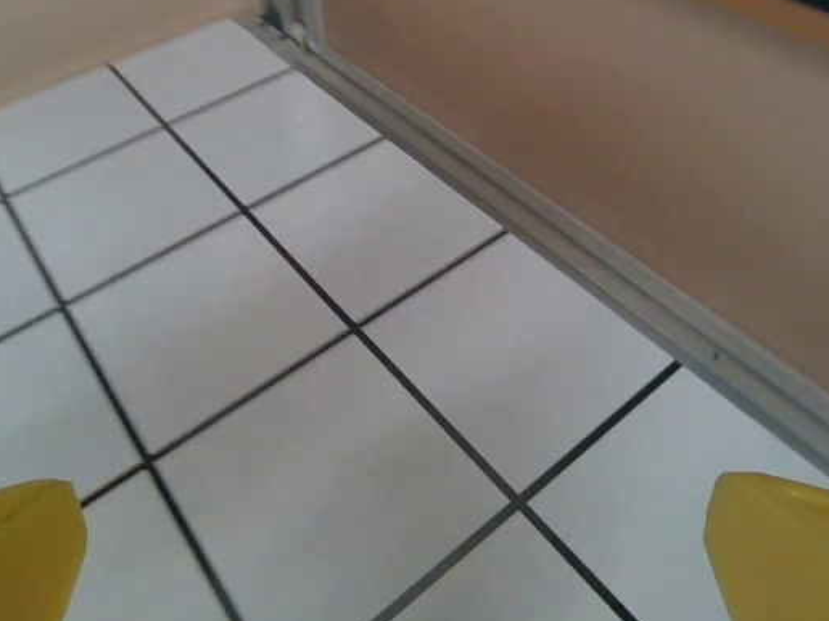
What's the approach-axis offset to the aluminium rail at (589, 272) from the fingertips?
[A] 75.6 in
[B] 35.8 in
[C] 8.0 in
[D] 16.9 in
C
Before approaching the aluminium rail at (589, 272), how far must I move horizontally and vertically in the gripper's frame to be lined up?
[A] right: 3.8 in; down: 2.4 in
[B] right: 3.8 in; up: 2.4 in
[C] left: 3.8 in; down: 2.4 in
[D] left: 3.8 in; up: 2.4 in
A
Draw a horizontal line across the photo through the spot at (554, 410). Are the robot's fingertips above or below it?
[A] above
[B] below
B
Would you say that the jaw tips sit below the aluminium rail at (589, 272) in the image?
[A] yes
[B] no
A
